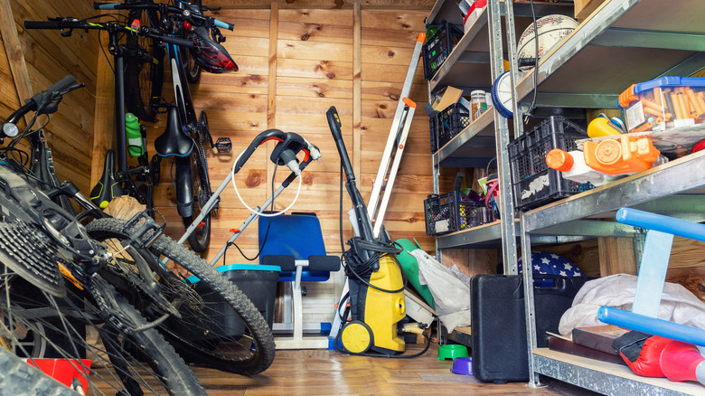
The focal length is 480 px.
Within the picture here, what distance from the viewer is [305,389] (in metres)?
1.39

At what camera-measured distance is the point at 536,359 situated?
1.49m

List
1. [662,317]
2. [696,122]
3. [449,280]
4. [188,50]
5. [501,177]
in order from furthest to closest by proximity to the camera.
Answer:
[188,50], [449,280], [501,177], [662,317], [696,122]

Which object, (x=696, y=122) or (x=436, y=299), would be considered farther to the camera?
(x=436, y=299)

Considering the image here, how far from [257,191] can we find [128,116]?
0.82m

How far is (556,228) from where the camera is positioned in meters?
1.62

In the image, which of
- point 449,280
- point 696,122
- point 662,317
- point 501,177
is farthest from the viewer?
point 449,280

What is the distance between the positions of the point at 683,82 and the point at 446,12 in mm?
1979

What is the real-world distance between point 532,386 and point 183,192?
6.36 ft

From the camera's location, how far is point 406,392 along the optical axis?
135 cm

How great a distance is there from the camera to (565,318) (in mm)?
1530

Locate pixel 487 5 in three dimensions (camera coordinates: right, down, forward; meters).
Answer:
(0.57, -0.81, 2.01)

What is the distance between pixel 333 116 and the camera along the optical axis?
7.91 feet

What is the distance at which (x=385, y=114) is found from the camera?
10.3 ft

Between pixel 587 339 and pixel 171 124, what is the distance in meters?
2.13

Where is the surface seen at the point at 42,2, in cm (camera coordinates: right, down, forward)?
(-153, -97, 236)

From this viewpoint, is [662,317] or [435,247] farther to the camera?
[435,247]

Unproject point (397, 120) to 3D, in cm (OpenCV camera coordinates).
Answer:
(26, -44, 274)

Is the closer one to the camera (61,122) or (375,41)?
(61,122)

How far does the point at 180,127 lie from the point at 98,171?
0.66m

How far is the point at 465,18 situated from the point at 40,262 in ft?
7.27

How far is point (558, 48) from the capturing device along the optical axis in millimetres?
1501

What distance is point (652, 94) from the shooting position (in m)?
1.09
